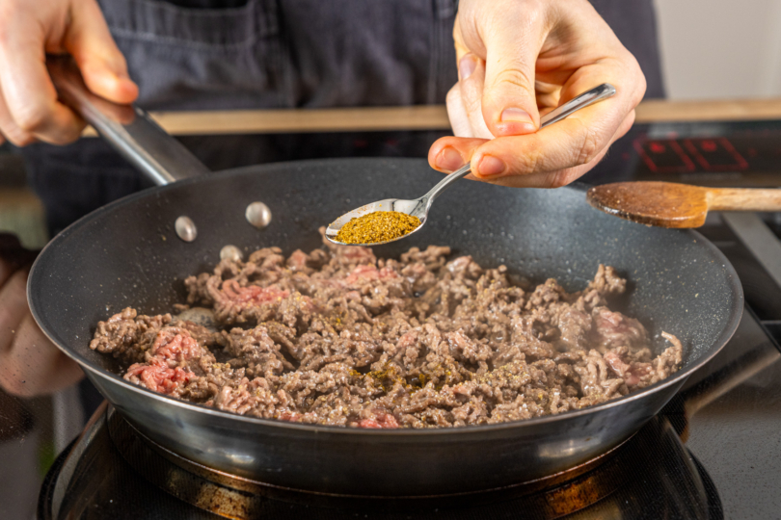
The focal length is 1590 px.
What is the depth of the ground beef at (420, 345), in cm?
65.9
